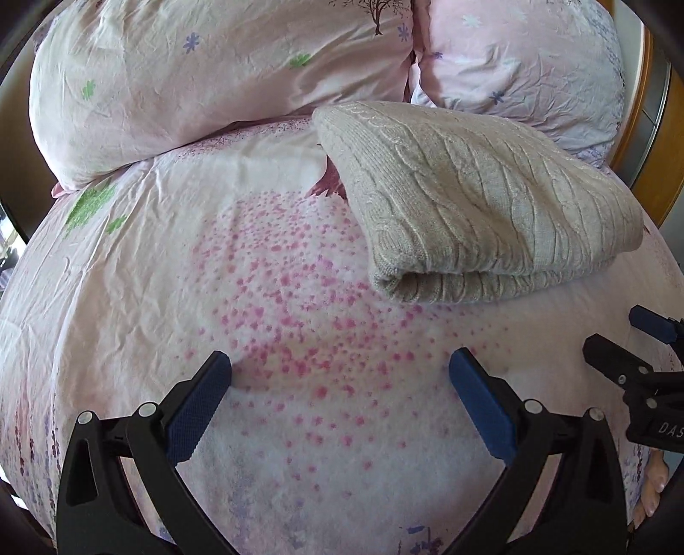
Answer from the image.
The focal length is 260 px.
| camera distance difference the spot at (349, 57) vs the spot at (173, 340) | 9 cm |
| far object the spot at (243, 361) vs the spot at (190, 171) | the spot at (190, 171) |
| depth excess of the spot at (259, 293) over the spot at (422, 468) | 5 cm |
| the spot at (174, 196) camera depth | 19 cm |
| point-to-point distance the spot at (422, 468)–the spot at (173, 340) | 13 cm |
| the spot at (174, 196) to the spot at (243, 361) dist | 16 cm |
